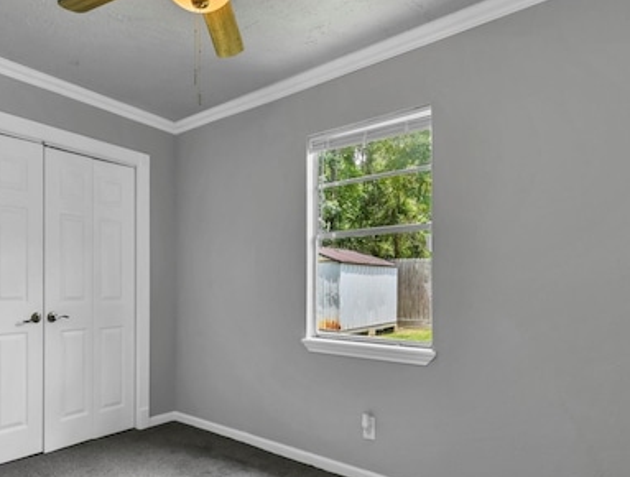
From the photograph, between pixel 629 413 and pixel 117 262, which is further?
pixel 117 262

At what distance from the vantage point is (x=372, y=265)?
3.06m

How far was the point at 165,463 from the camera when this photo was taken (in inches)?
118

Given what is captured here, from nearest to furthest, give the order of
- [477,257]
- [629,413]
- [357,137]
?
[629,413] < [477,257] < [357,137]

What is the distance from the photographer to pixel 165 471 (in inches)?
113

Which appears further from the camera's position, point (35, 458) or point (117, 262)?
point (117, 262)

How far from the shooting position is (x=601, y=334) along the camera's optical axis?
2.23m

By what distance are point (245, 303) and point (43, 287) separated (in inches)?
55.5

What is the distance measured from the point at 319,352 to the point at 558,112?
182 centimetres

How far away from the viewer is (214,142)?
12.8 ft

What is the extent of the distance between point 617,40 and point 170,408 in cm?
376

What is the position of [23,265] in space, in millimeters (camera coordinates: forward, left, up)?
(3075, 1938, -181)

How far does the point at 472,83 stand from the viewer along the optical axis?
8.85 ft

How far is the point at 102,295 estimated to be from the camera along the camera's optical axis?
3.55 m

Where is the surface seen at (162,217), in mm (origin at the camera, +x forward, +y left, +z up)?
(4011, 1284, 162)

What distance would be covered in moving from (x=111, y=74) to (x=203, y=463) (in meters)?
2.64

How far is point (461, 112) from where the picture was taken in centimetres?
272

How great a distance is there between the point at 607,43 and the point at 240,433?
312cm

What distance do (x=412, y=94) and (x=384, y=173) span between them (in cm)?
45

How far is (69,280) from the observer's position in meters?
3.35

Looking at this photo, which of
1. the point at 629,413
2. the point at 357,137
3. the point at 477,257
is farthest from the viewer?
the point at 357,137

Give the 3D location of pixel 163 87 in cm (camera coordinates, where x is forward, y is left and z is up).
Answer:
(348, 108, 104)

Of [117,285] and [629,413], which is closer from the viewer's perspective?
[629,413]
